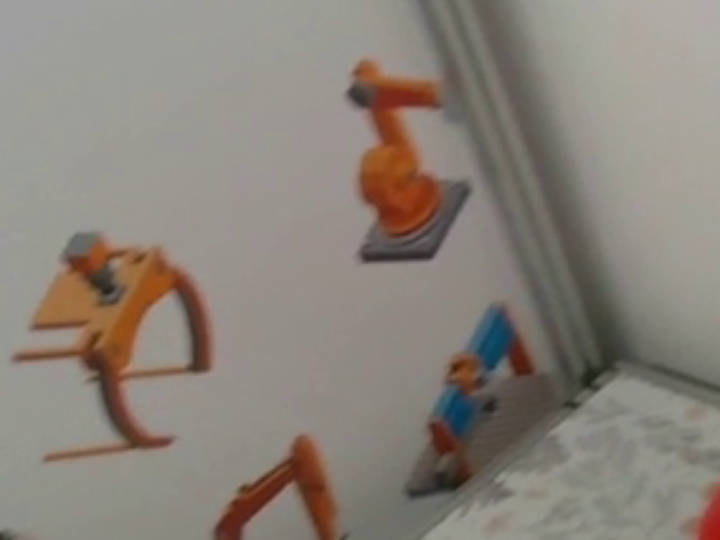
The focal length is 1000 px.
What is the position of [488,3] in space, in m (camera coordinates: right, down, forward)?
(0.111, -0.229, 0.871)

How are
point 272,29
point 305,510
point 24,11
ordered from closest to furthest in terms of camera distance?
point 24,11 → point 272,29 → point 305,510

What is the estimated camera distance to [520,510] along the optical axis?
2.725 feet

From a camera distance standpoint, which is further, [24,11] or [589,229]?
[589,229]

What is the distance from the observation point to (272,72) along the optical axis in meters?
0.796

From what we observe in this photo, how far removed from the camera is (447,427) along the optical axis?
0.950 meters

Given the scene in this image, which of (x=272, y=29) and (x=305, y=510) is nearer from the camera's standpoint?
(x=272, y=29)

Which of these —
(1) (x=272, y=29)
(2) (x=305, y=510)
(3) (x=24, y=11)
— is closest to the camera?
(3) (x=24, y=11)

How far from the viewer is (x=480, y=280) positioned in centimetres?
93.5

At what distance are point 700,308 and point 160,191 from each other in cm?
47.5

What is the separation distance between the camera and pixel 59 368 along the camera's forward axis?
75.5 centimetres

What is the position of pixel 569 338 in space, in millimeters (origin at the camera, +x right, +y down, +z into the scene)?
(208, 69, 988)

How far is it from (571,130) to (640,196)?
9.0 centimetres

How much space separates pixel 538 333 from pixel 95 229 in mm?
451

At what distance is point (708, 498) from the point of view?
755mm

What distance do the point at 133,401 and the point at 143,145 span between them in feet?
0.657

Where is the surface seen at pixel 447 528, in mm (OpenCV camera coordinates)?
(75, 223, 850)

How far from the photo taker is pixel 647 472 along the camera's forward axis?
0.807 meters

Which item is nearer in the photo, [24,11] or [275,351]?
[24,11]

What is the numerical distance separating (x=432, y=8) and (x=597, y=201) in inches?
9.44

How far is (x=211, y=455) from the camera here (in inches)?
32.68

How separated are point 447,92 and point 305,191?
159mm

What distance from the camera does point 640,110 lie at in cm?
80.8
